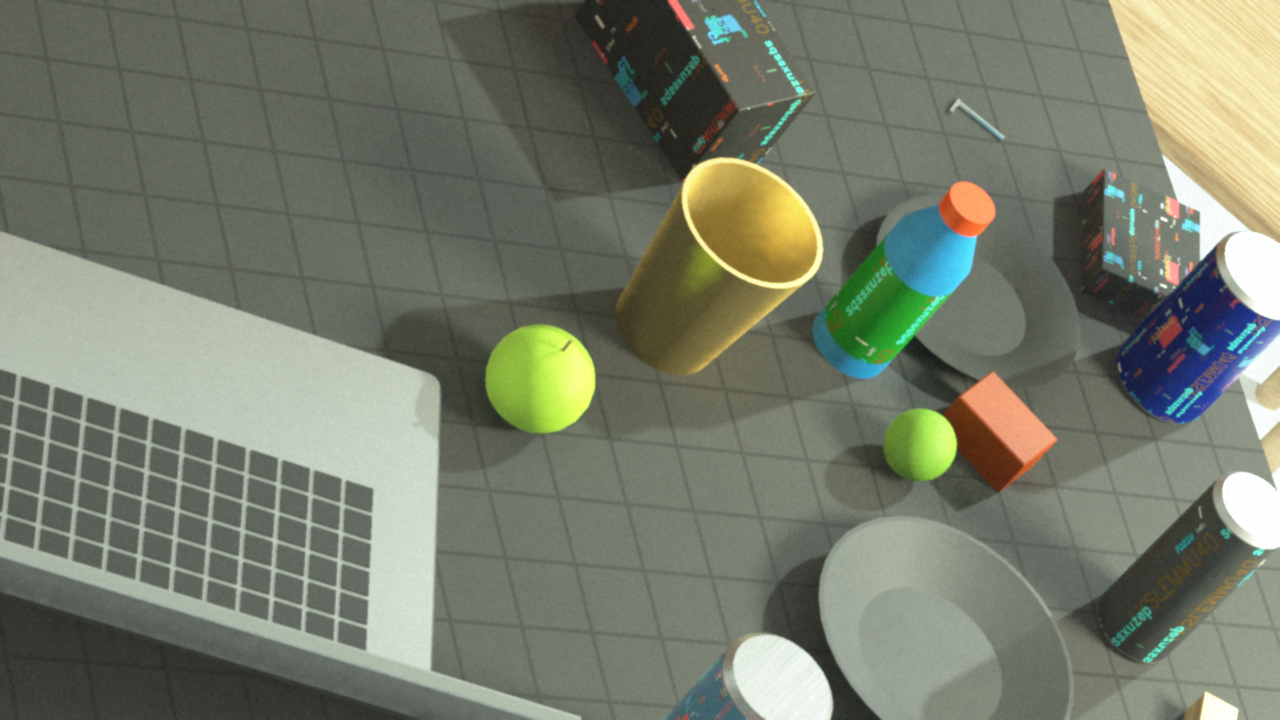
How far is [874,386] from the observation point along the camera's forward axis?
115.24 inches

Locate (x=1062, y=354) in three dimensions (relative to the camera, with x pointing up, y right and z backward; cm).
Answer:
(0.3, 25.9, -300.4)

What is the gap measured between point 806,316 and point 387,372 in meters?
0.321

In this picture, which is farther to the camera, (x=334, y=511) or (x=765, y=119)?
(x=765, y=119)

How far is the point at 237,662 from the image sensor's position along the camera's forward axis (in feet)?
8.372

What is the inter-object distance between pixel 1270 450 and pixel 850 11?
1.072 meters

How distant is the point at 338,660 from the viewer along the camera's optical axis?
7.742 feet

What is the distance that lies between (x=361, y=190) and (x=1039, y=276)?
46.9 cm

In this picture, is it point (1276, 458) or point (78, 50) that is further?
point (1276, 458)

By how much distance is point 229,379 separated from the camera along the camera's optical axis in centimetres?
266.4

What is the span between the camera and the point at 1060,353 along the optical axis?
3004mm

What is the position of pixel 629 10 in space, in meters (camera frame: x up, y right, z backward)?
(0.211, -0.006, -2.953)

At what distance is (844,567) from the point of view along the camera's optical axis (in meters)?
2.800

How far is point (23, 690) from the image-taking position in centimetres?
248.9

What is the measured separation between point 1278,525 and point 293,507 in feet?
1.924

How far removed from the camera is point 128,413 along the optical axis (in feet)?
8.573

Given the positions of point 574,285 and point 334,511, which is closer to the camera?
point 334,511

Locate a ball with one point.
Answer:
(919, 445)

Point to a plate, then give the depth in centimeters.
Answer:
(1002, 308), 301.8 centimeters
